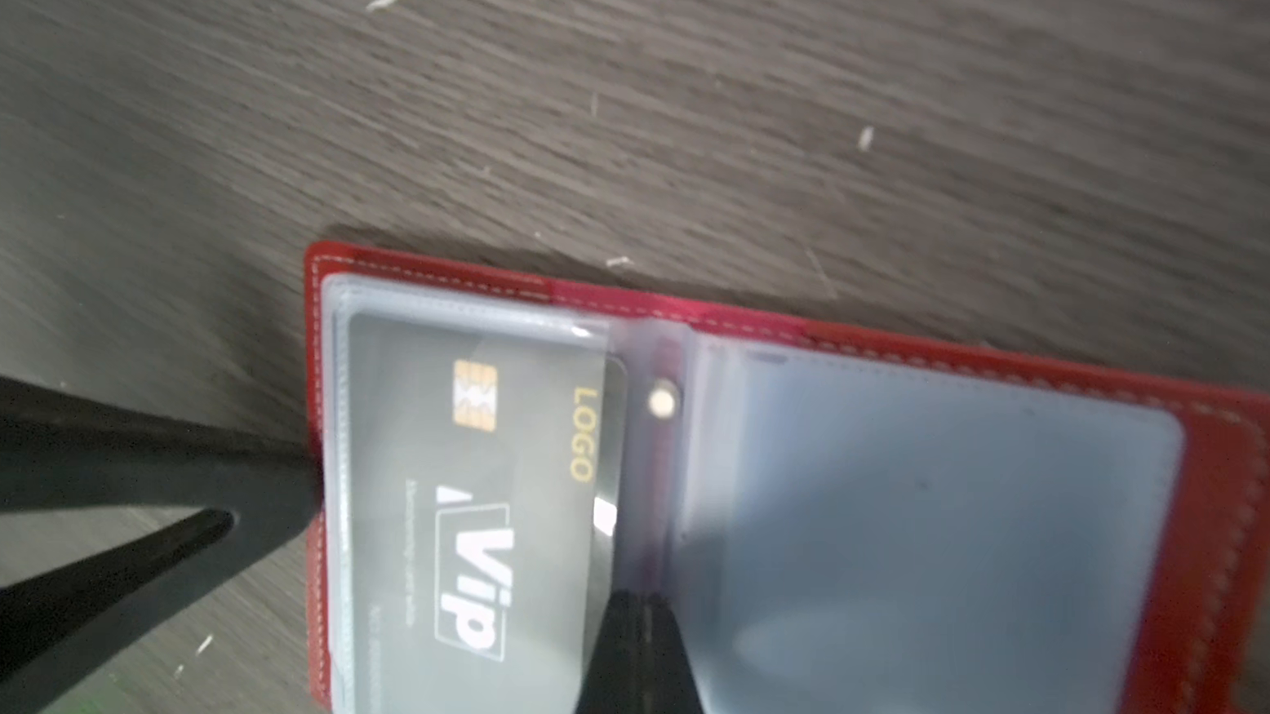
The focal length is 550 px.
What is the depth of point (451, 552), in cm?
10.2
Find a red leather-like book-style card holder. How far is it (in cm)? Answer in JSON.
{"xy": [954, 545], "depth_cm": 7.8}
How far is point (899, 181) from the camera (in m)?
0.08
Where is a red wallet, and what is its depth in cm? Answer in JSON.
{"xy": [1243, 436], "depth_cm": 6.8}
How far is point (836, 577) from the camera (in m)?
0.08
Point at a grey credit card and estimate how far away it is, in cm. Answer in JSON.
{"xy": [486, 419], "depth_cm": 9.6}
